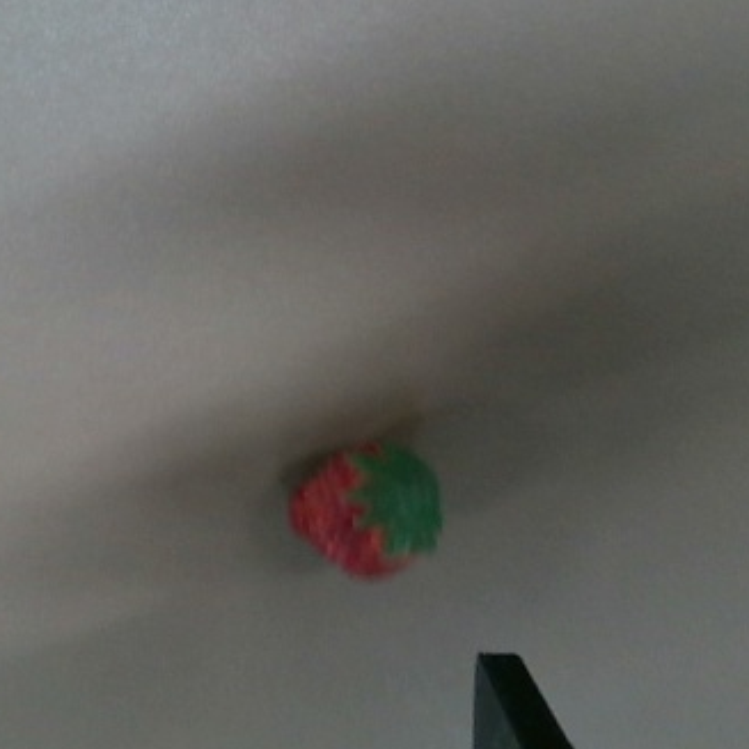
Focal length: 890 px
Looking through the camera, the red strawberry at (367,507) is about 0.201 metres away.
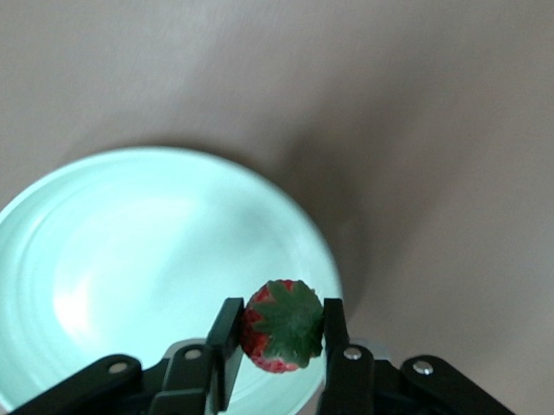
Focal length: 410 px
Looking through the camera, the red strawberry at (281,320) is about 0.139 metres away.
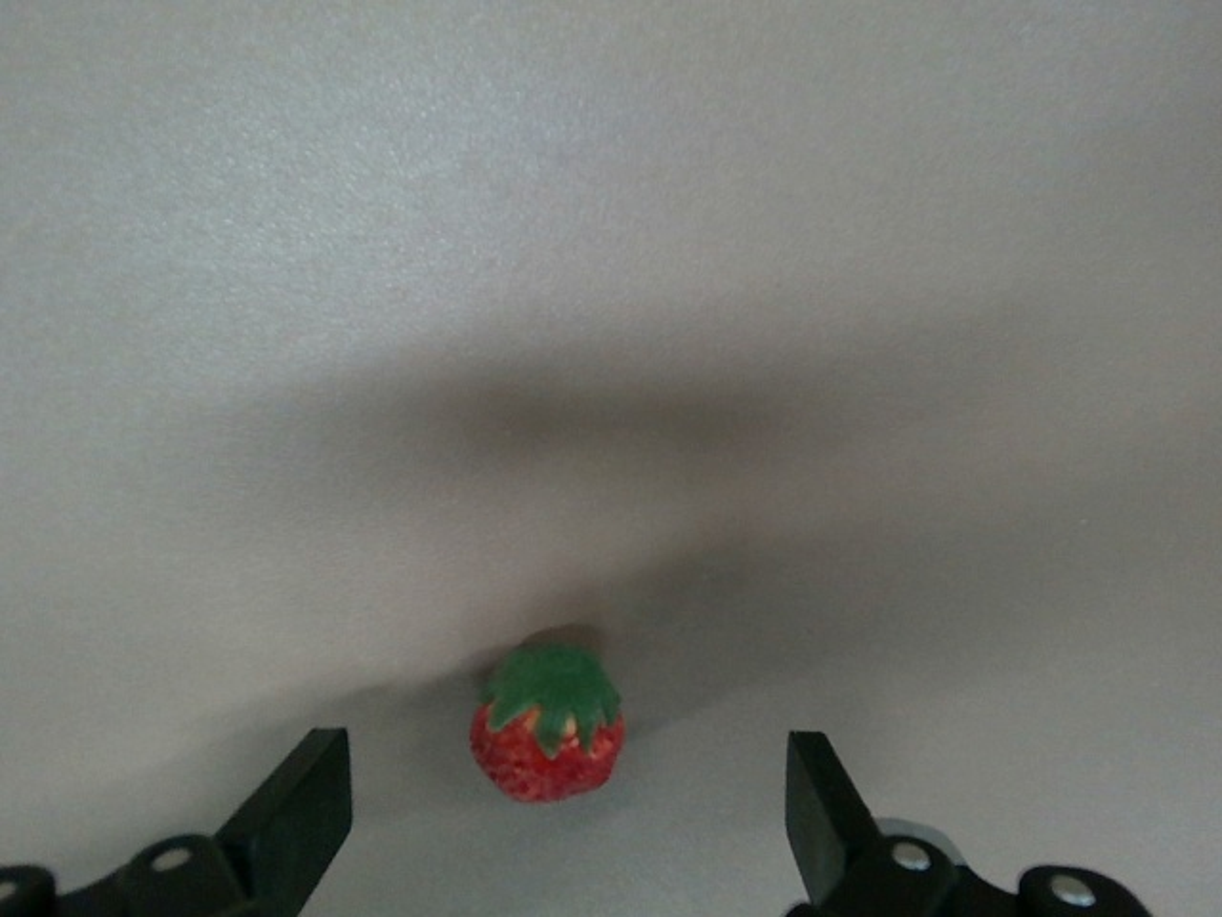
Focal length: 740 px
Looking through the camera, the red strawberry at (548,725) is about 0.143 metres away.
